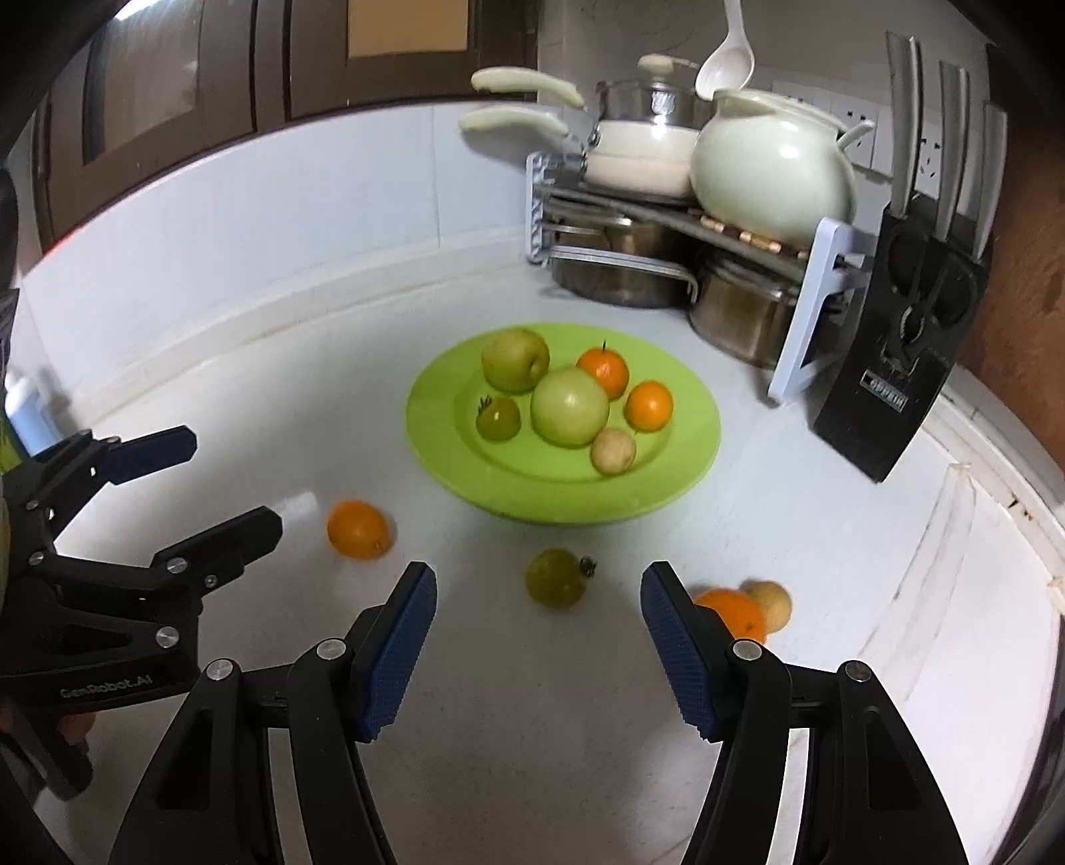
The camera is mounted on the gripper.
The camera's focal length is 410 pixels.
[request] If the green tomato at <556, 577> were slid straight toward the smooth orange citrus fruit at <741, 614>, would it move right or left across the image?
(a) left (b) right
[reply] b
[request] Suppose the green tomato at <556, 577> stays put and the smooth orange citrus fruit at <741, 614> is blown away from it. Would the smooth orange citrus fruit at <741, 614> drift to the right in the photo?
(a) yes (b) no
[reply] a
